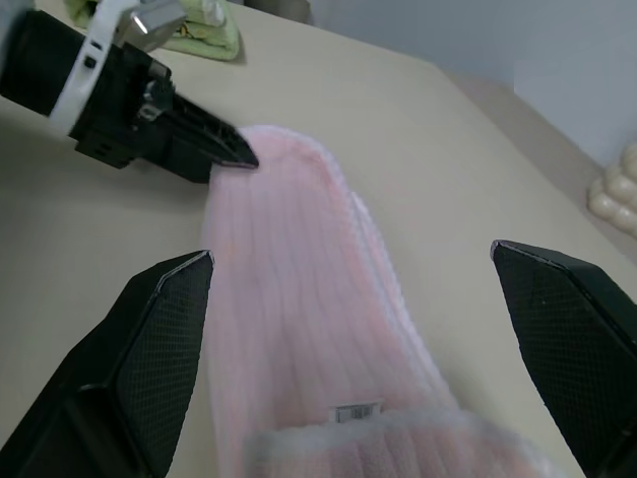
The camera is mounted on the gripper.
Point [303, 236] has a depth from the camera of 24cm.
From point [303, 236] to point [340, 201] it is 5cm.
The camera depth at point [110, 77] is 19cm.
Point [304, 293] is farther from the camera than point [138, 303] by 14cm.
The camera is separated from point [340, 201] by 27cm.
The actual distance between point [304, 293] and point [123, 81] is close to 14cm.
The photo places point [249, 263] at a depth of 22cm.
